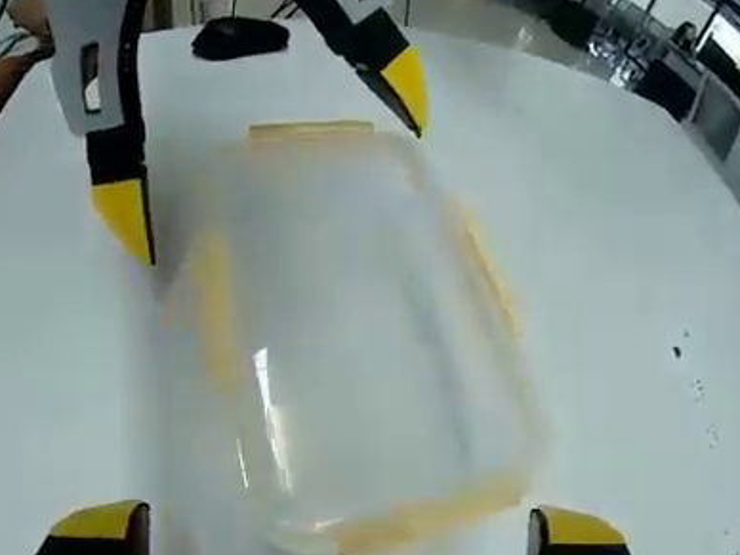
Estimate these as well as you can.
How far does pixel x=565, y=100 lie from the point of view of this shot? -> about 0.480 m
How far does pixel x=56, y=439 lie from the point of view of this shot? -> about 0.143 m
How far does pixel x=63, y=512 lie from the point of view of this shot? -> about 0.125 m
How far does pixel x=235, y=441 lie from the point of view of this shot? -> about 0.169 m
How far does pixel x=548, y=365 lie from the point of view of this shot? -> about 0.231 m
How far does pixel x=603, y=37 lie from the point of view of this shot? -> about 3.288 m
What is the distance between the camera and pixel x=428, y=54? -> about 0.442 m
